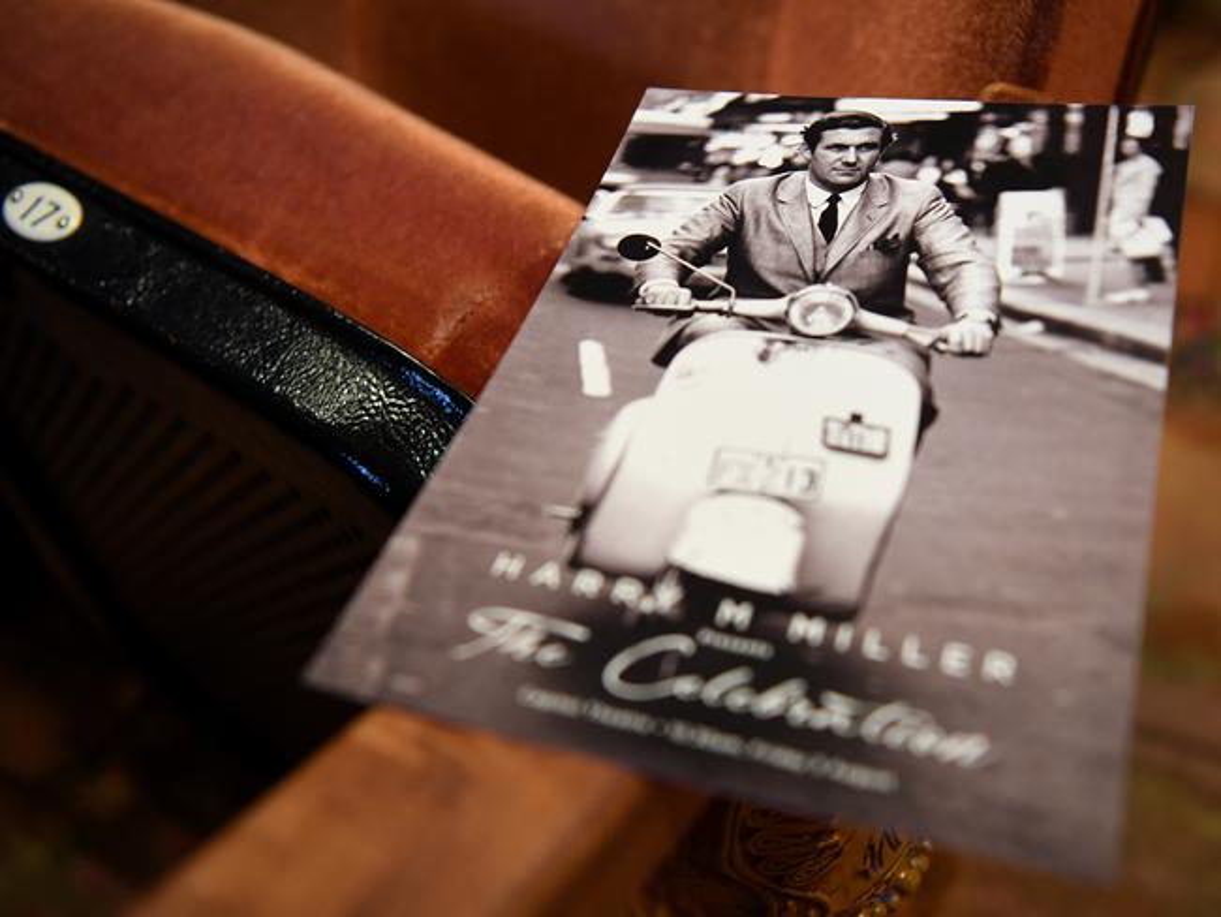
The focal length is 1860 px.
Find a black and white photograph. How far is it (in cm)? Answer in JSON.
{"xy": [818, 472], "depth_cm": 39.5}
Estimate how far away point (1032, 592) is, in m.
0.37
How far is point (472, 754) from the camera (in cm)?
36.0
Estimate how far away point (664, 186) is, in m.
0.46
